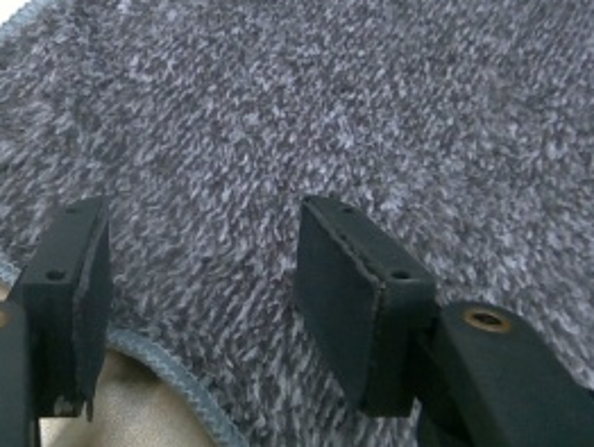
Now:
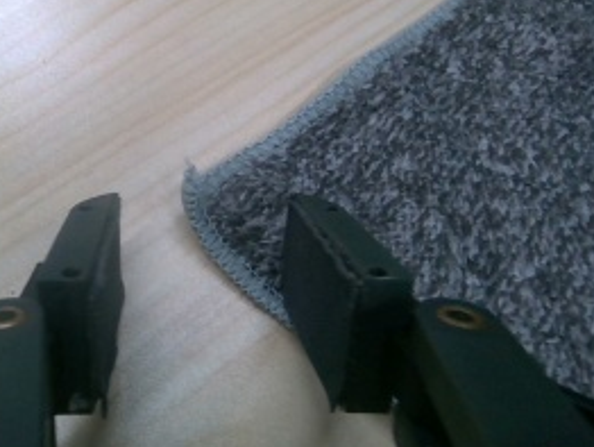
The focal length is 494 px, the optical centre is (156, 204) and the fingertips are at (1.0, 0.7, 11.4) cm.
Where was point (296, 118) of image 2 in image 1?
out of view
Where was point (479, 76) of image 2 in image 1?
[144, 9]
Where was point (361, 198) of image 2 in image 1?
[8, 114]
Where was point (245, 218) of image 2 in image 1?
out of view
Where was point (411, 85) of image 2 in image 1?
[72, 16]
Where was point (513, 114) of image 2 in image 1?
[165, 35]
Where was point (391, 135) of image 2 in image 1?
[46, 57]
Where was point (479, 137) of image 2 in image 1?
[132, 55]
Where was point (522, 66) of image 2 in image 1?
out of view
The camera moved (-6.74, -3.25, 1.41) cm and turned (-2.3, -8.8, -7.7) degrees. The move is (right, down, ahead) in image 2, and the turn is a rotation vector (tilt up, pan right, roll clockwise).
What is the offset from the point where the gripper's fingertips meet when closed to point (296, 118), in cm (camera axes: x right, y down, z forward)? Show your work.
Same point in image 1: out of view, so can't triangulate
Depth ≈ 13.8 cm
Right of the camera = (x − centre x) × depth ÷ focal length = (296 − 156) × 13.8 ÷ 494 = 3.9 cm
Down from the camera = (y − centre y) × depth ÷ focal length = (118 − 204) × 13.8 ÷ 494 = -2.4 cm
From the fingertips = (right, down, depth) − fingertips = (3.9, -2.4, 13.8) − (1.0, 0.7, 11.4) = (2.9, -3.1, 2.4) cm
Between the fingers? no
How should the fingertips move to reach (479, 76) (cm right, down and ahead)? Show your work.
Same point in image 1: (144, 9)
Lens distortion: small
Without the rotation = (144, 9) rotated by (2.3, 8.8, 7.7) degrees = (249, -12)
Disparity in x = 249 − 479 = -230 px
Pixels from centre = 249 − 156 = 93 px
Depth = (focal length × move right − pixels from centre × move ahead) ÷ disparity = (494 × (-6.74) − 93 × 1.41) ÷ (-230) = (-3329.56 − 131.13) ÷ (-230) = -3460.69 ÷ (-230) = 15.0 cm
Right of the camera = (x − centre x) × depth ÷ focal length = (479 − 156) × 15.0 ÷ 494 = 9.8 cm
Down from the camera = (y − centre y) × depth ÷ focal length = (76 − 204) × 15.0 ÷ 494 = -3.9 cm
From the fingertips = (right, down, depth) − fingertips = (9.8, -3.9, 15.0) − (1.0, 0.7, 11.4) = (8.8, -4.6, 3.6) cm
Between the fingers? no
